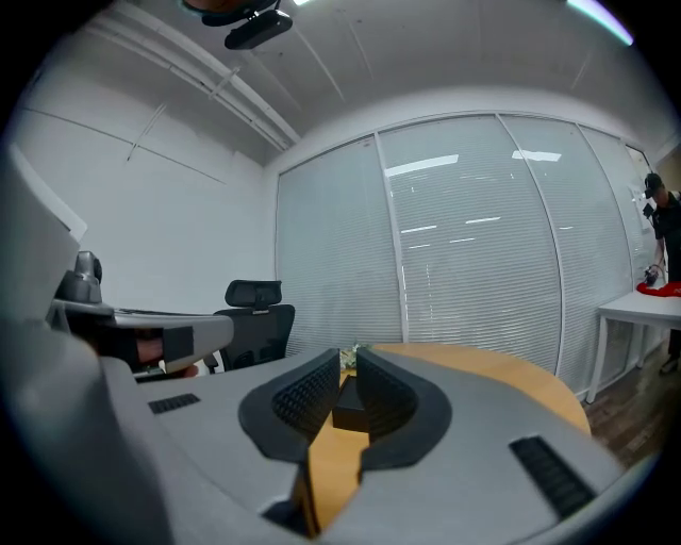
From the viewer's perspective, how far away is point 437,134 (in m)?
0.861

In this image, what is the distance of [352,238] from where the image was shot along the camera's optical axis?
42.95 inches

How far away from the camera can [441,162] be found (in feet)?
2.815

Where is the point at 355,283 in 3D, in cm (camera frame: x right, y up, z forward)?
(8.2, -7.9, 105.9)

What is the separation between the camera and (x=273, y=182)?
145.9cm

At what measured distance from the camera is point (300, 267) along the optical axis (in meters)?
1.253

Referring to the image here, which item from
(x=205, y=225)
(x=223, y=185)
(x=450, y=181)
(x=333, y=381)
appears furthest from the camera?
(x=223, y=185)

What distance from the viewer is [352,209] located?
1.106 m

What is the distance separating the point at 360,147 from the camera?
3.648 feet

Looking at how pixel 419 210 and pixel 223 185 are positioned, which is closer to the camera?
pixel 419 210

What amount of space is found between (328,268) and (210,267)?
35.11 inches

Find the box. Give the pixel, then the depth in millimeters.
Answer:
(348,405), 294 millimeters

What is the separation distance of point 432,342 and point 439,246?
1.844ft

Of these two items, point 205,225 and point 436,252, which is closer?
point 436,252

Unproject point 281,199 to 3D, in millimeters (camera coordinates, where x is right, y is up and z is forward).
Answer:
(-593, 691, 1408)

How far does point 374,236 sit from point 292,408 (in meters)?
1.038

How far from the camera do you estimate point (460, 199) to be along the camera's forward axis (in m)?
0.809

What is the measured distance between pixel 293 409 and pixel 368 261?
1000 mm
